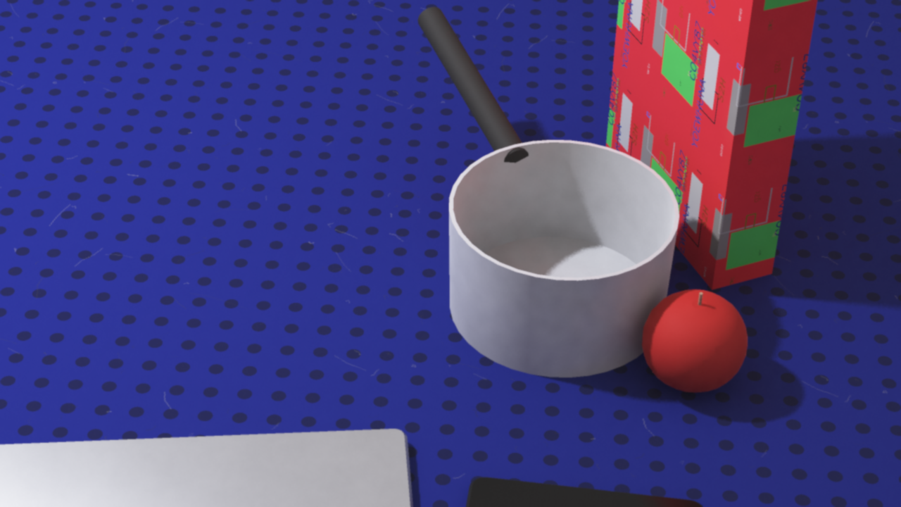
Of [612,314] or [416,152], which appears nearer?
[612,314]

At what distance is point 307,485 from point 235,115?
0.46m

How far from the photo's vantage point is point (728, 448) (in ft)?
4.32

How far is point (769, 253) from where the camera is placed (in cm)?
145.4

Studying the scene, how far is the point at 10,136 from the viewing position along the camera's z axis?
1.59 metres

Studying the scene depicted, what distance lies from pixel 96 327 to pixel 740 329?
480 mm

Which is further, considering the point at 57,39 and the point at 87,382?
the point at 57,39

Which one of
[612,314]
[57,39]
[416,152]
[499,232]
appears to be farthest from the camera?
[57,39]

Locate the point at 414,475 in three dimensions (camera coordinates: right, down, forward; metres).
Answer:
(-0.025, 0.154, 1.291)

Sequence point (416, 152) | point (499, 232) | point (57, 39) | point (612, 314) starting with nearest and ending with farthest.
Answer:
point (612, 314) < point (499, 232) < point (416, 152) < point (57, 39)

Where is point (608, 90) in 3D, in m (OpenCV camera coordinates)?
(0.141, -0.146, 1.667)

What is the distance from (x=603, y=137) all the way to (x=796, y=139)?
0.17 meters

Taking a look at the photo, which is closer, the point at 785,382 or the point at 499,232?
the point at 785,382

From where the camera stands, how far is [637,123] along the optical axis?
150.8 centimetres

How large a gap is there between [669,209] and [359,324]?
249 mm

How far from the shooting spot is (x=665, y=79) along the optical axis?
1.44m

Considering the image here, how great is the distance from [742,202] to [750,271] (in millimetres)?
74

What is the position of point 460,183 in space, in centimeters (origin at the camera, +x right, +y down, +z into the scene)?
(0.8, -5.3, 140.0)

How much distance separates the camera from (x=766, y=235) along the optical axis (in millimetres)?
1439

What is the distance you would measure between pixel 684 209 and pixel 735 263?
6.0 cm

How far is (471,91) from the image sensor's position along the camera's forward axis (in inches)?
58.04

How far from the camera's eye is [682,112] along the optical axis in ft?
4.69

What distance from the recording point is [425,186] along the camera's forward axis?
1.55 metres
